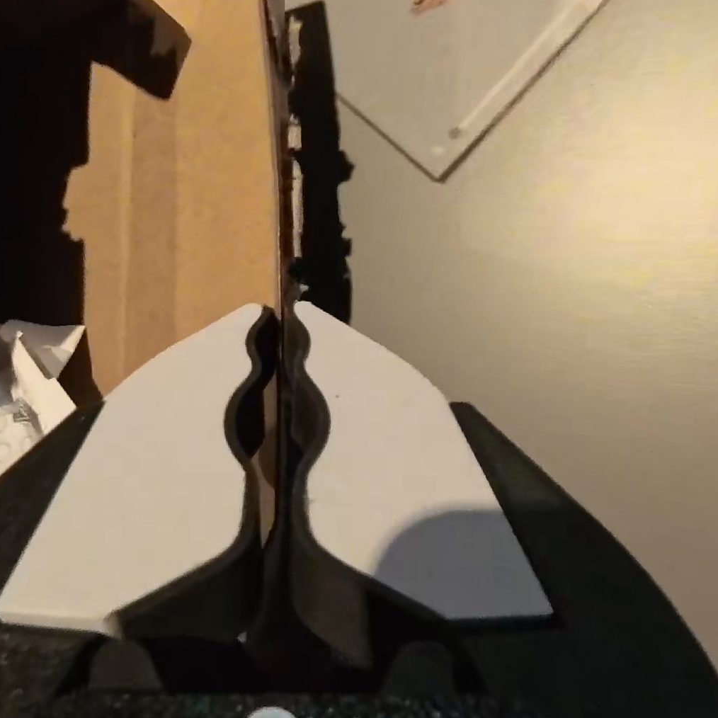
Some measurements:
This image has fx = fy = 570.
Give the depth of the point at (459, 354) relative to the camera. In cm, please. 16.6 cm
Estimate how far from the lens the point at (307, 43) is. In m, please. 0.189 m
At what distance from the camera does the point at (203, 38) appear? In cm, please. 15.8 cm
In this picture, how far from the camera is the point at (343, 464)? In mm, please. 83 mm
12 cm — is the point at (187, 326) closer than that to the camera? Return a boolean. false
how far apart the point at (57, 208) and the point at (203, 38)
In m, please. 0.079 m
